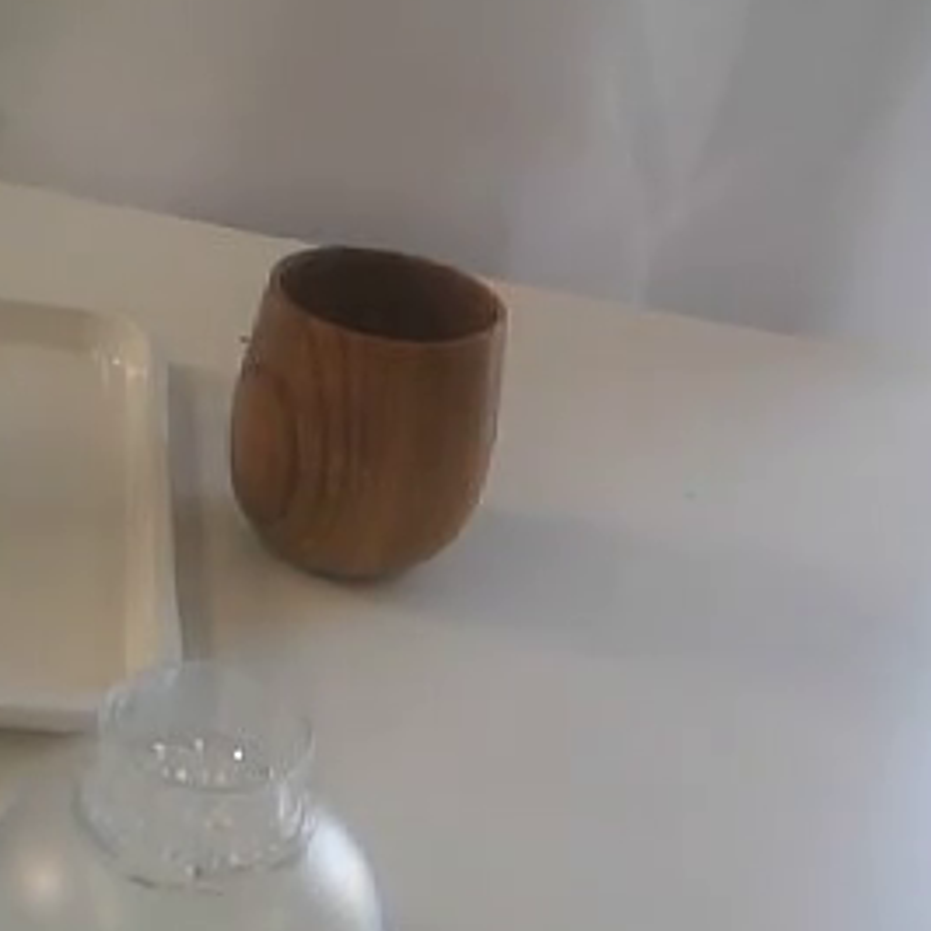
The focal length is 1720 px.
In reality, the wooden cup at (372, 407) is 7 cm wide.
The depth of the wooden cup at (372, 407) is 46 cm.
